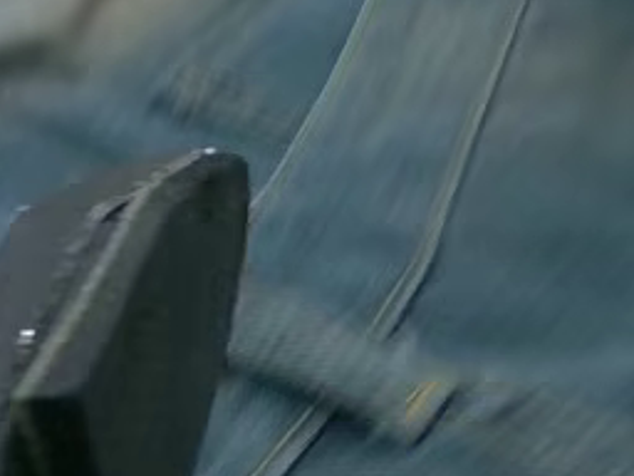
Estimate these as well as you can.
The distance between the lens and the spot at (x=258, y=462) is 18.4 centimeters.
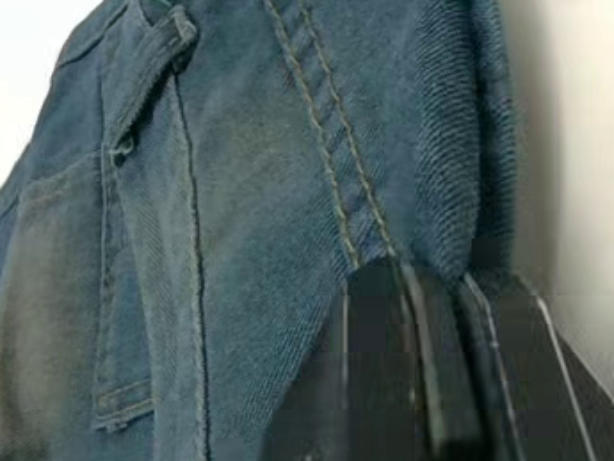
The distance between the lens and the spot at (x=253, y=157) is 13.7 centimeters.
